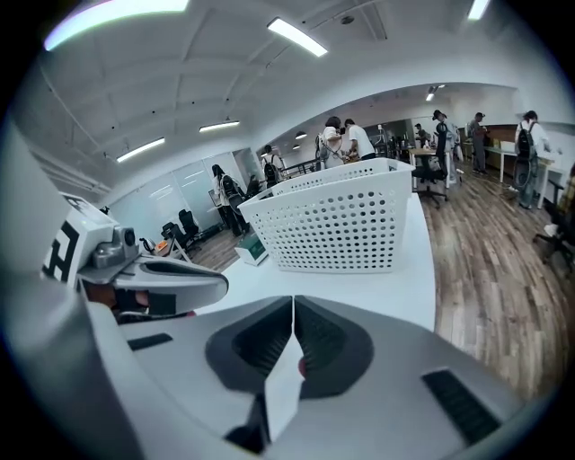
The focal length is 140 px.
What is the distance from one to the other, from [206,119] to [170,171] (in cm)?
202.6

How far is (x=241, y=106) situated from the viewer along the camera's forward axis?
3.403 meters

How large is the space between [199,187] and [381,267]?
506.3 centimetres

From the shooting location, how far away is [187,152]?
3.338 metres

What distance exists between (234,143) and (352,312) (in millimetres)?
5824

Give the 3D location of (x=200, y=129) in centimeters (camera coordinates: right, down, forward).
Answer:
(-268.1, -290.5, 300.8)

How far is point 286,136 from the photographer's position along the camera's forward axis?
426.1 centimetres

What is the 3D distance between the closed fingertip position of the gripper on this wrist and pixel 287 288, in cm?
22.9

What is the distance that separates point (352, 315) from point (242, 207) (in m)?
0.288

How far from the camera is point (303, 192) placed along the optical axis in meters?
0.216

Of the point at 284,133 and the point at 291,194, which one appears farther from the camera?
the point at 284,133

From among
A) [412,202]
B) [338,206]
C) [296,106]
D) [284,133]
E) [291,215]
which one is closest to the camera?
[338,206]

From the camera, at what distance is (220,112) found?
3.271 meters

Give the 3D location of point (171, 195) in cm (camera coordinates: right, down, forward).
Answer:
(-367.5, -100.6, 325.1)

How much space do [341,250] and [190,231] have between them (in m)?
4.674

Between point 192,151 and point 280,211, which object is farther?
point 192,151

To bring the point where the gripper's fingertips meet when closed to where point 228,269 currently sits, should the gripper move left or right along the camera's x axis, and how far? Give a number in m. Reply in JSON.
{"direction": "left", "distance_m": 0.234}

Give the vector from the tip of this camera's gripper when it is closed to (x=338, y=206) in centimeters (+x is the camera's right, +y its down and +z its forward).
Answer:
(8.1, -8.9, 10.2)

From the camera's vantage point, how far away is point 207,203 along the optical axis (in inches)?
161.14

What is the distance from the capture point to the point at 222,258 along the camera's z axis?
2.420 m

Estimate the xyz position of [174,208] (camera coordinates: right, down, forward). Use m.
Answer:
(-3.590, -0.599, 3.364)

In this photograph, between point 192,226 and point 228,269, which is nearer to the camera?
point 228,269

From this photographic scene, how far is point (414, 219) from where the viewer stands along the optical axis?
1.177ft

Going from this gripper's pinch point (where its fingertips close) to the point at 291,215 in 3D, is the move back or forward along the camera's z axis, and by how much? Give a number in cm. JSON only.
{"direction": "forward", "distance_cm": 14.8}

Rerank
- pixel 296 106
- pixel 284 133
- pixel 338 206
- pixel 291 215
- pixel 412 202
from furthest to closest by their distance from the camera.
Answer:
pixel 284 133 > pixel 296 106 > pixel 412 202 > pixel 291 215 > pixel 338 206

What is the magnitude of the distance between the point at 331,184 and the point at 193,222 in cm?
469.0

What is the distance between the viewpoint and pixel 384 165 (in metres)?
0.317
